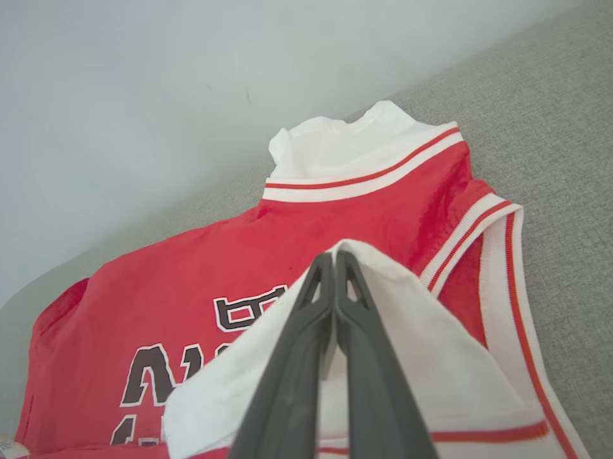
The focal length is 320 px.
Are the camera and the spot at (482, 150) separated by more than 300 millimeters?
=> no
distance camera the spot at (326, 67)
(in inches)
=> In camera coordinates, the spot at (326, 67) has a depth of 16.3 inches.
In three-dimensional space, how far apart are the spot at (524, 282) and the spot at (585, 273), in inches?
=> The straight-line distance between the spot at (524, 282) and the spot at (585, 273) is 1.1 inches.
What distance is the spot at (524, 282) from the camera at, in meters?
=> The spot at (524, 282) lies at roughly 0.142 meters from the camera.
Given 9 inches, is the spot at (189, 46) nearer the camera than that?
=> no
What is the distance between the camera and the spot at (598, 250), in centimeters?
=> Along the camera's viewing axis, the spot at (598, 250) is 13.2 centimeters out.
